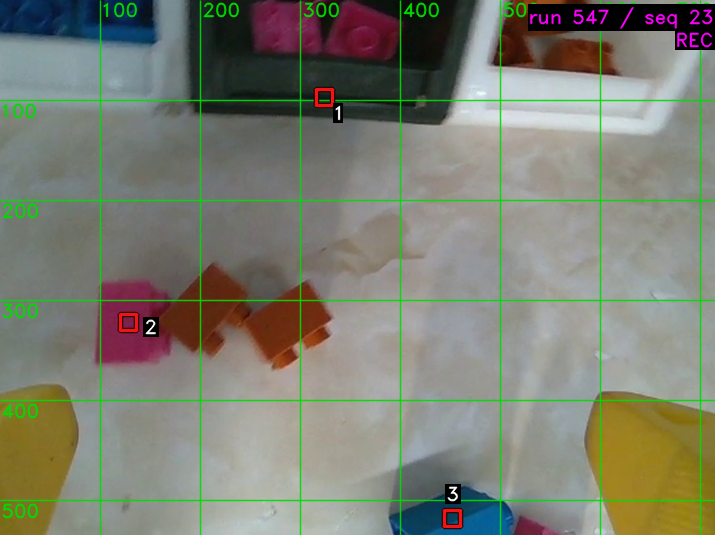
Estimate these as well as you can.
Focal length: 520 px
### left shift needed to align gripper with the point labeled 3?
No

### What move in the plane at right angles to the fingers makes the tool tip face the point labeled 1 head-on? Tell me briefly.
About 0.3 cm left and 2.3 cm up.

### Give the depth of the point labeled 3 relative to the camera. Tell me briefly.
Depth: 19.8 cm.

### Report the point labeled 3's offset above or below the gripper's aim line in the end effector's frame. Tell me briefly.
11.6 cm down in the tool frame.

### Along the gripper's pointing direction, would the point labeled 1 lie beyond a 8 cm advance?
Yes

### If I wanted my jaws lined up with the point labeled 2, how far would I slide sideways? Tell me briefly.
For the point labeled 2: 7.6 cm left.

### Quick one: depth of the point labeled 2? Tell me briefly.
Approximately 19.4 cm.

